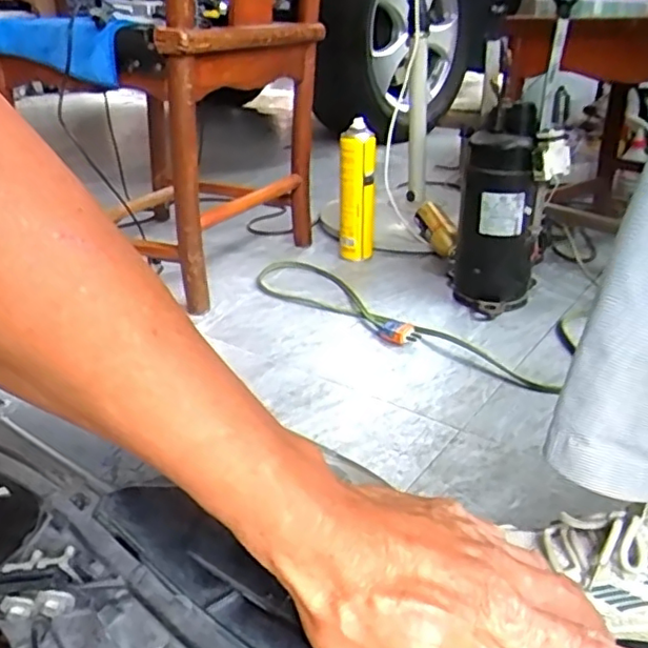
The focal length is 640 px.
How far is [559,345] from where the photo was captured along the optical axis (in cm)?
93.3

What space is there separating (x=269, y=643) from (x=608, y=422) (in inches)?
10.28

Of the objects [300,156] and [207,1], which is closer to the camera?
[207,1]

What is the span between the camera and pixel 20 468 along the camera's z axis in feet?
1.195

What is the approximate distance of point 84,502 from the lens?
1.124ft

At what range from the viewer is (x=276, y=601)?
0.296 metres

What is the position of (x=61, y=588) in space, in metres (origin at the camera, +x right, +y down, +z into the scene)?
(-0.122, 0.123, 0.297)

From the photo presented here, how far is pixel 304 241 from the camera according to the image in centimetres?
131.3

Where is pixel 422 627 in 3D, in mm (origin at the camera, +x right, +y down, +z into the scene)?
(39, 120, 253)

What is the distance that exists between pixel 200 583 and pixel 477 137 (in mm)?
868

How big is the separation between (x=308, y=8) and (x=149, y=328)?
1.027 m

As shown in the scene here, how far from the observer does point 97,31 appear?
88.8cm

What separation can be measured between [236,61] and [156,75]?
128mm

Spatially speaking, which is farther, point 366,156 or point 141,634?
point 366,156

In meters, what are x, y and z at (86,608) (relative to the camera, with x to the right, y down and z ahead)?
(-0.114, 0.137, 0.308)

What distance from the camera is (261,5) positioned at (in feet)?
3.223

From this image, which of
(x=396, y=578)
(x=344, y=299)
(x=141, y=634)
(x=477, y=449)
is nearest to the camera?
(x=396, y=578)

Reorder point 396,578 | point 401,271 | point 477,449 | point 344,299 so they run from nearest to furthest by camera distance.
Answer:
point 396,578 → point 477,449 → point 344,299 → point 401,271

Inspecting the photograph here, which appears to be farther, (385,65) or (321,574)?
(385,65)

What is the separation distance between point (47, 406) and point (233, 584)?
4.71 inches

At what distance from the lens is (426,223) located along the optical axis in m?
1.240

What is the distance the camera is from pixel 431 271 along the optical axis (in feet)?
3.900

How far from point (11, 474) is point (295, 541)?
0.194 m
